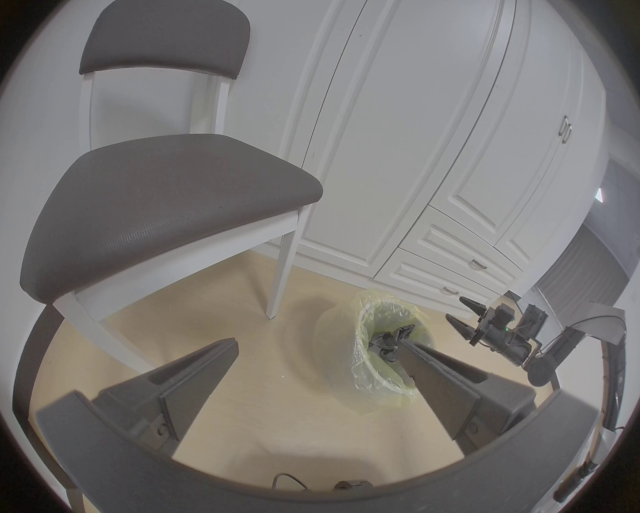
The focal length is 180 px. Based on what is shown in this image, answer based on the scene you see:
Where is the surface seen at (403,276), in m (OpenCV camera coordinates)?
(0.349, 0.084, 0.699)

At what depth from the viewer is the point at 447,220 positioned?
509 millimetres

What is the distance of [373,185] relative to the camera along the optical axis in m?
0.483

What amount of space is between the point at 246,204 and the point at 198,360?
0.142 meters

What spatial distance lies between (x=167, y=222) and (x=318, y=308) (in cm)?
56.6

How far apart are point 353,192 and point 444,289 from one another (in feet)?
2.047

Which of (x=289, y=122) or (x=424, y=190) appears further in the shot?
(x=424, y=190)

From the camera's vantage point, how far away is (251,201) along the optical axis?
0.551 feet

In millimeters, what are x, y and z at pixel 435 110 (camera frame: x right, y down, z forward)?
(300, -377, 321)

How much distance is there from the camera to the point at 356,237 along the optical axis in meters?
0.607

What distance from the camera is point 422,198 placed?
481 mm

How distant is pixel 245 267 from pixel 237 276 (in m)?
0.054

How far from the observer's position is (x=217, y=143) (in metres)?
0.291

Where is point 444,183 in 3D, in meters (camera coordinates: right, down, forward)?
(0.375, -0.219, 0.441)

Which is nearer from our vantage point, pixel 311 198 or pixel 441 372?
pixel 441 372

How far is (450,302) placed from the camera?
773mm

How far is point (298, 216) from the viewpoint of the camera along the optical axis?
0.301 m

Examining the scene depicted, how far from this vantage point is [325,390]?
1.379 ft

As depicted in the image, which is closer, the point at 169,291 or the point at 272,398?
the point at 272,398

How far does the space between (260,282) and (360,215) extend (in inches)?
16.37

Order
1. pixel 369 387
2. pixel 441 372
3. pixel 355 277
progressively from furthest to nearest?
pixel 355 277 > pixel 369 387 > pixel 441 372

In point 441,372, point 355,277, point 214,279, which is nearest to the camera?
point 441,372

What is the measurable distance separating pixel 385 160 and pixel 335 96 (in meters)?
0.212
